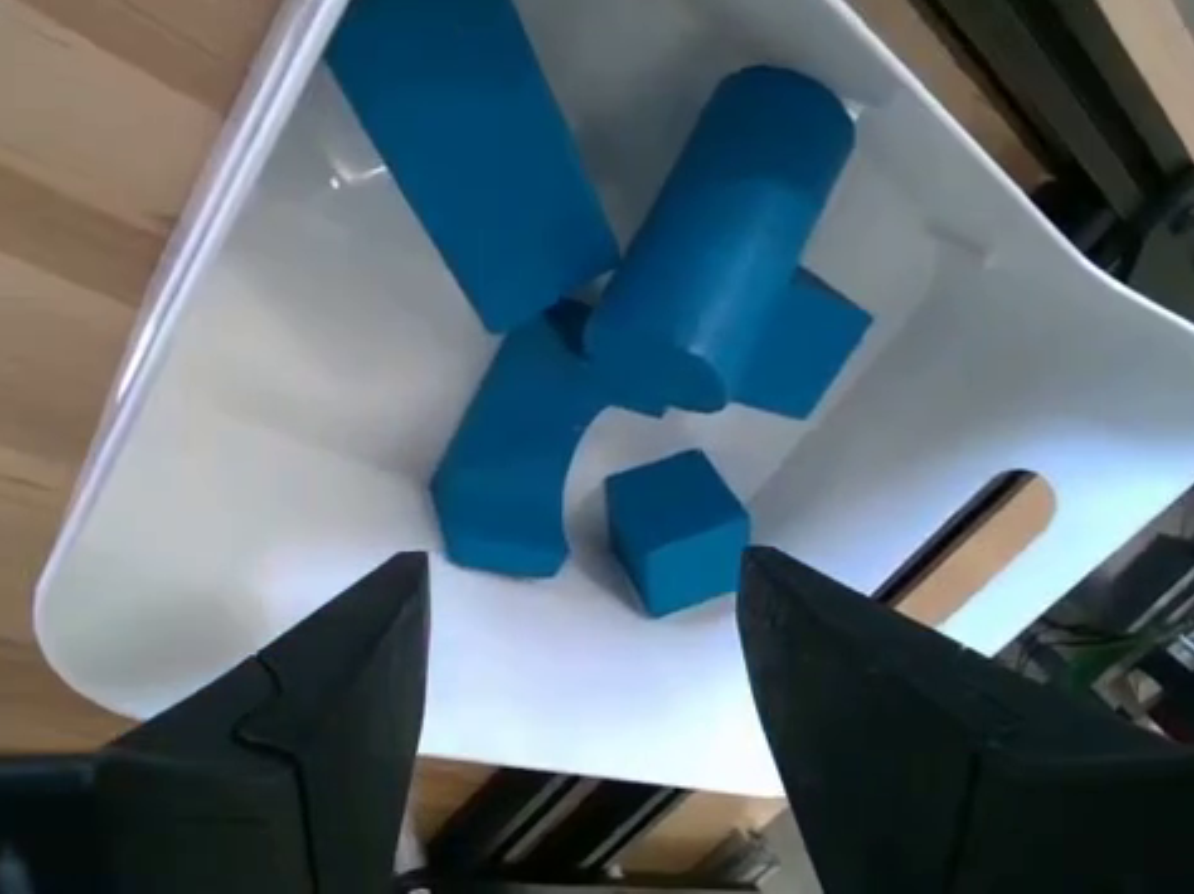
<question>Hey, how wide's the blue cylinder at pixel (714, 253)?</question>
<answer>About 2.8cm</answer>
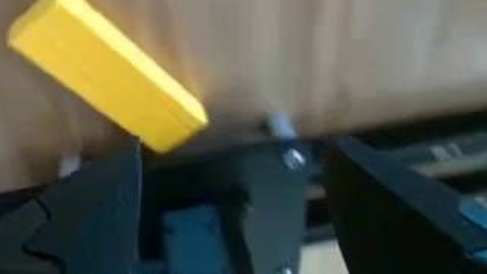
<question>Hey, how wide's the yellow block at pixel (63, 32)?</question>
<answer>About 3.2cm</answer>
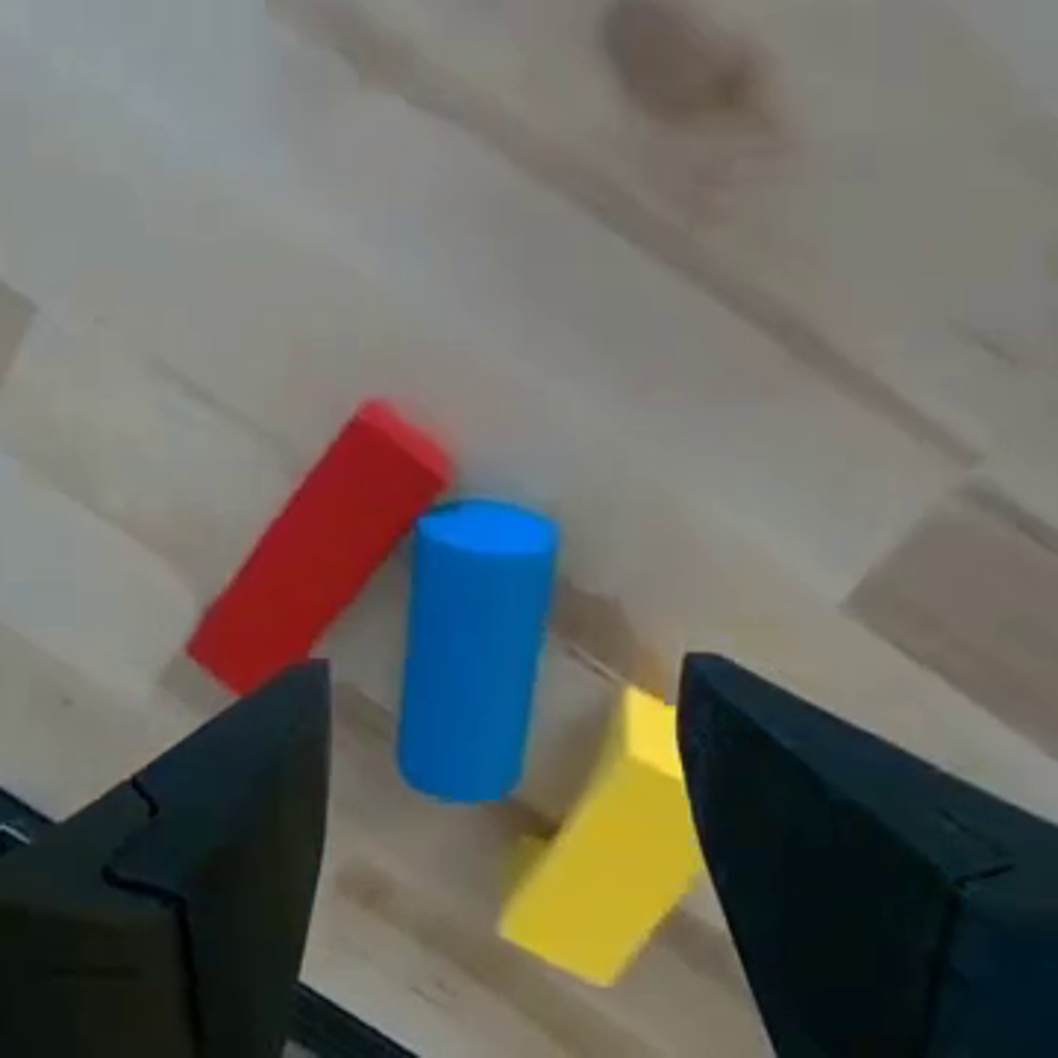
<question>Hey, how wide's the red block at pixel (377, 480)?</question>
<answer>About 2.4cm</answer>
